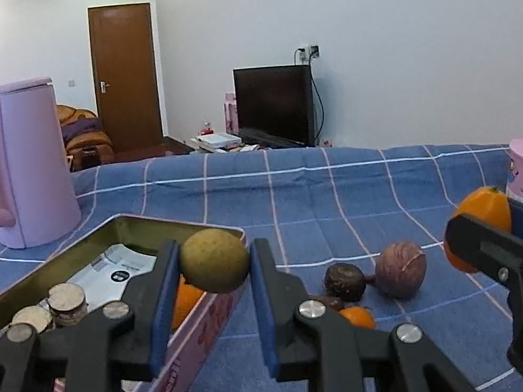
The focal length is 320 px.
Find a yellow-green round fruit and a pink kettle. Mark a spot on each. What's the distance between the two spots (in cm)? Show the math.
Yellow-green round fruit: pixel (214, 261), depth ≈ 10.8 cm
Pink kettle: pixel (18, 165), depth ≈ 34.9 cm
Gap across the image ≈ 24.6 cm
Depth gap = 34.9 - 10.8 = 24.1 cm
Total distance = sqrt(gap across the image^2 + depth gap^2) = sqrt(24.6^2 + 24.1^2) = 34.4 cm
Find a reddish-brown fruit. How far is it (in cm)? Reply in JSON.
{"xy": [401, 269], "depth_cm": 21.3}
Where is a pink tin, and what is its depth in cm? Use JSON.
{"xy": [195, 361], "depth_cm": 18.4}
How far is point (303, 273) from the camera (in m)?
0.284
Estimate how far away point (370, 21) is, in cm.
128.4
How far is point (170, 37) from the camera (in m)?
3.782
